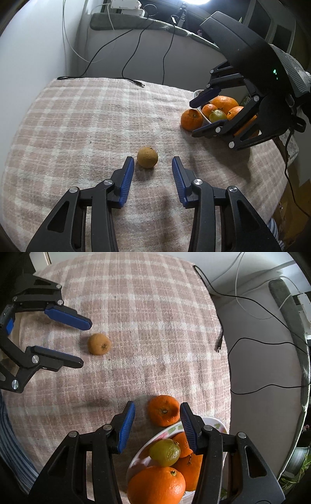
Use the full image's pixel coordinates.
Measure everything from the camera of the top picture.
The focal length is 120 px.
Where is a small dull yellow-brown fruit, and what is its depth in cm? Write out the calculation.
Pixel: (147, 157)
Edge pixels: (138, 151), (156, 164)
Size in the image = sqrt((156 - 138)**2 + (164 - 151)**2) = 22 px
True size ~ 2.5 cm
Distance = focal length * true size / size in the image = 120 * 2.5 / 22 = 13.6 cm
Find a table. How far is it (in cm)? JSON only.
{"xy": [77, 120], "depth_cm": 15.7}
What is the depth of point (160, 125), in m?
0.20
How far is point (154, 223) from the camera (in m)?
0.10
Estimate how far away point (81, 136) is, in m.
0.14
